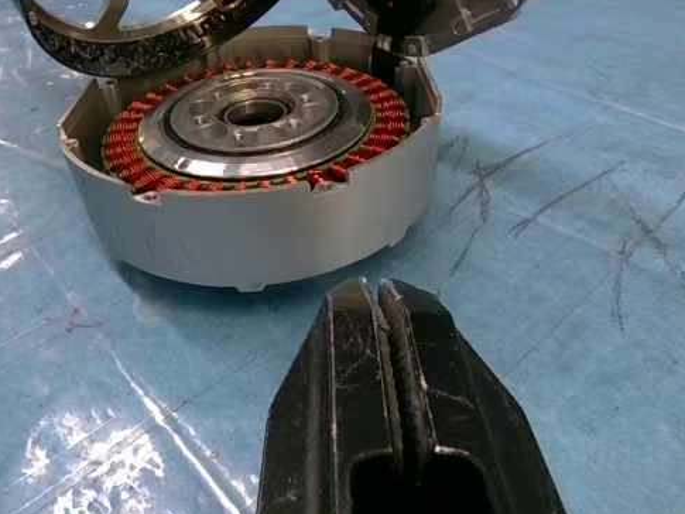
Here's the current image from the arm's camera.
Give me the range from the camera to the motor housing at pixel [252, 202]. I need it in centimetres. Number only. 10.7
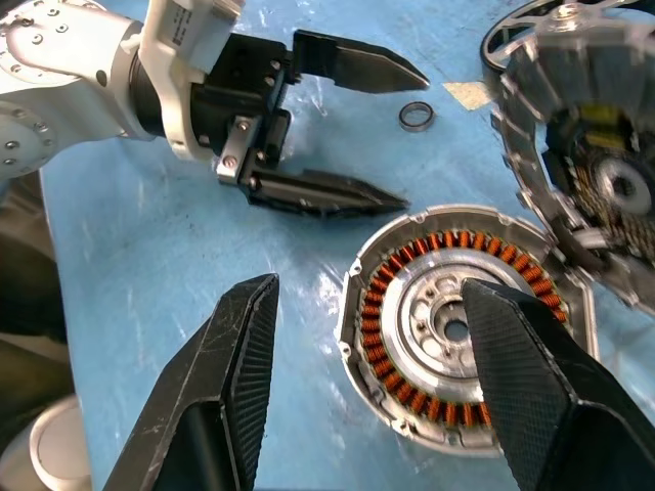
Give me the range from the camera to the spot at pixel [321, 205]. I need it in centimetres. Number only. 18.0
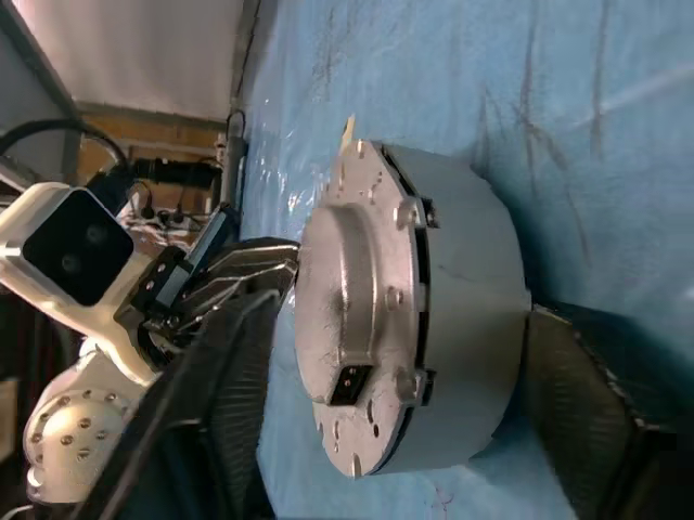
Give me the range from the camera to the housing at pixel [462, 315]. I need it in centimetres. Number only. 8.5
